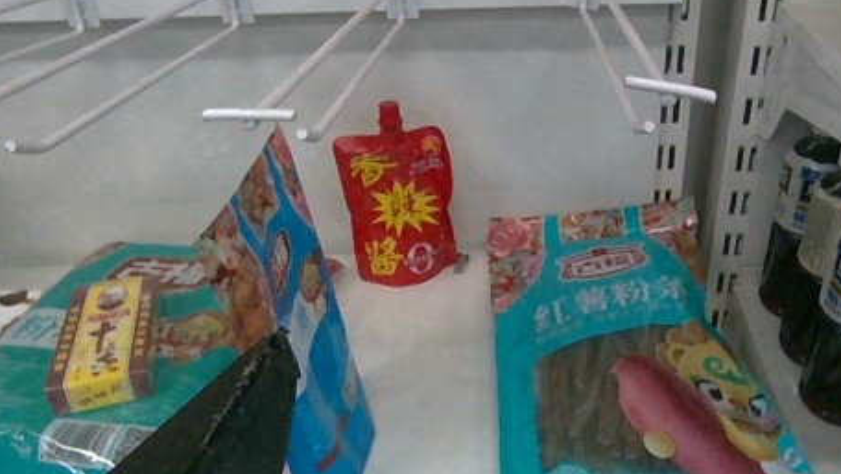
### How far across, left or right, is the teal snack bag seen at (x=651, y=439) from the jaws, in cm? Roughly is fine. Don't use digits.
Seven centimetres to the right.

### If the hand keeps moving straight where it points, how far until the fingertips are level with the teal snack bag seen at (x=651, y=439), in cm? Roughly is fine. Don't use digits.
Twenty-five centimetres.

